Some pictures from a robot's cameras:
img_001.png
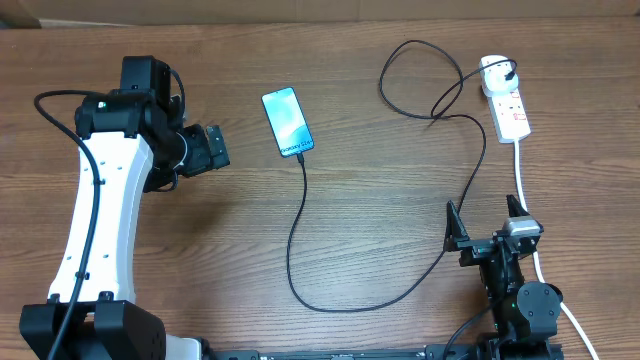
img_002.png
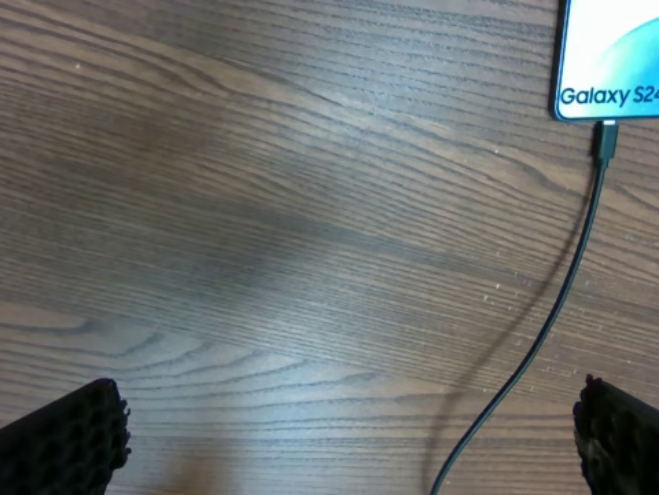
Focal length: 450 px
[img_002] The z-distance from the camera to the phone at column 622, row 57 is 24.5 cm.
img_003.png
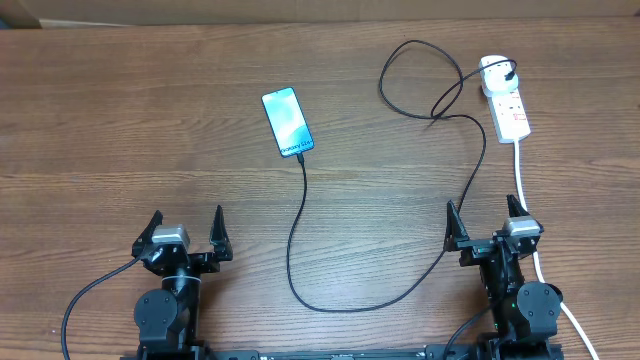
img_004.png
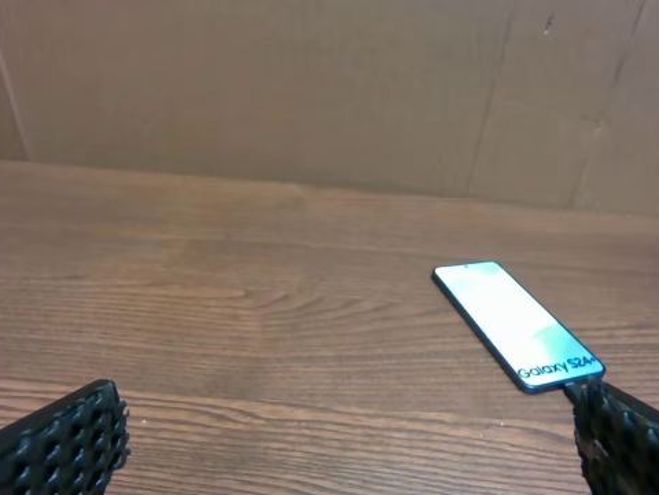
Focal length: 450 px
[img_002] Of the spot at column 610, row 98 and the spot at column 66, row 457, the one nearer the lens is the spot at column 66, row 457.
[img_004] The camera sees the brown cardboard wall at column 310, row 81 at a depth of 56.5 cm.
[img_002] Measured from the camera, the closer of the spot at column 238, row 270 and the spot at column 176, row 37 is the spot at column 176, row 37.
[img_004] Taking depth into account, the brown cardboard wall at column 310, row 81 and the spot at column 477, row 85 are 20.7 cm apart.
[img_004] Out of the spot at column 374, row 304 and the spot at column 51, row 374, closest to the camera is the spot at column 51, row 374.
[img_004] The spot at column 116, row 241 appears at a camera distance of 46.5 cm.
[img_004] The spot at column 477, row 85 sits 54.8 cm from the camera.
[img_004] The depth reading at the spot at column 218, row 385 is 31.0 cm.
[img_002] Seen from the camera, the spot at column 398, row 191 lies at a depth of 26.5 cm.
